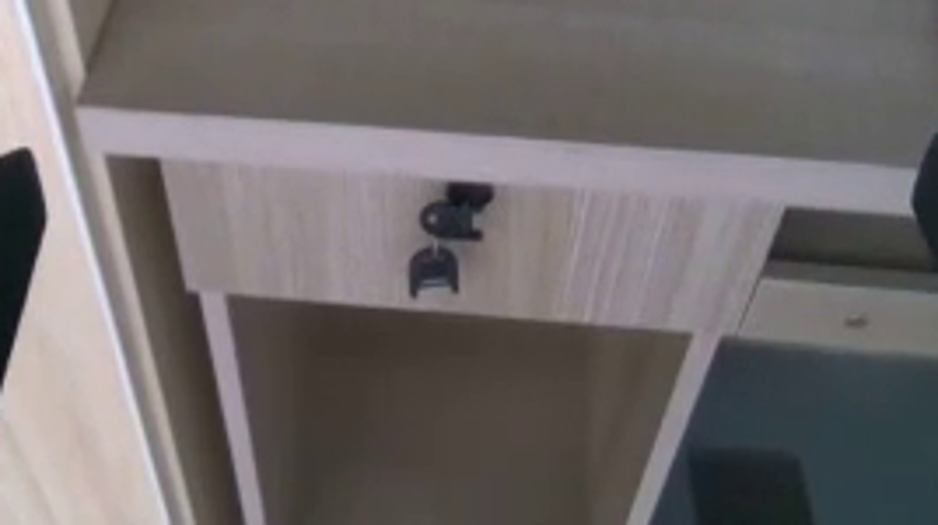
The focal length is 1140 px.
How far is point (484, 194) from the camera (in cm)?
53.0
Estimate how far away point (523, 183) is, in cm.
50.9
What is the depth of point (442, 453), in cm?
106.9
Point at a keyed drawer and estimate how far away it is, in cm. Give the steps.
Location: (614, 260)
Edges: (175, 227), (758, 271)
Span in the image = sqrt((758 - 175)**2 + (271 - 227)**2) = 585 px
True span ~ 29.3 cm
Depth = focal length * true span / span in the image = 1140 * 29.3 / 585 = 57.1 cm
